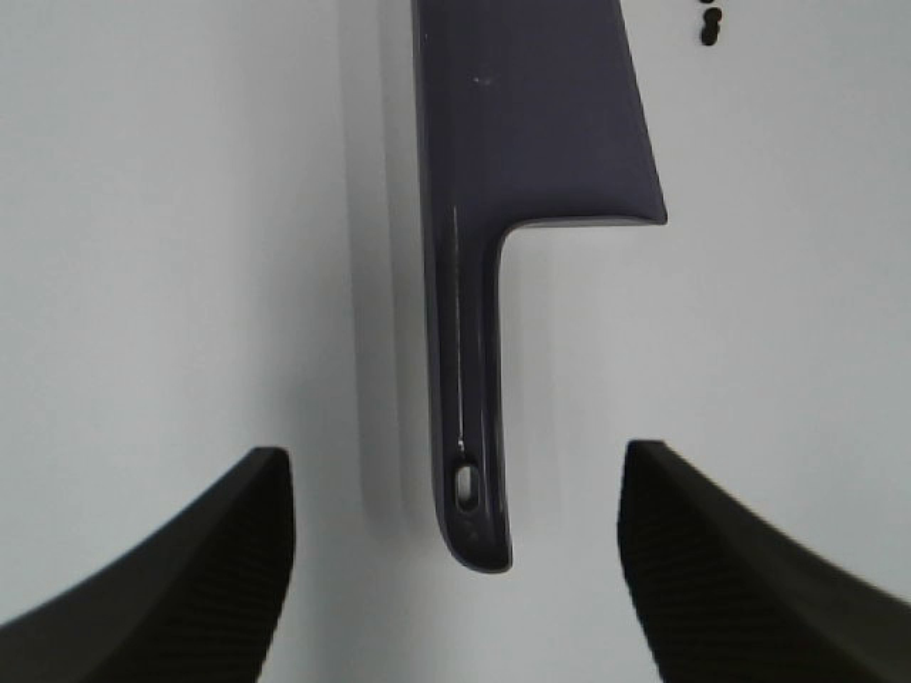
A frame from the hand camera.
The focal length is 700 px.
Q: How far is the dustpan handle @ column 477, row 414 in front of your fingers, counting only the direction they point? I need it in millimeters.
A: 172 mm.
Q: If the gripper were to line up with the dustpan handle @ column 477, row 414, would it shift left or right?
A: Right.
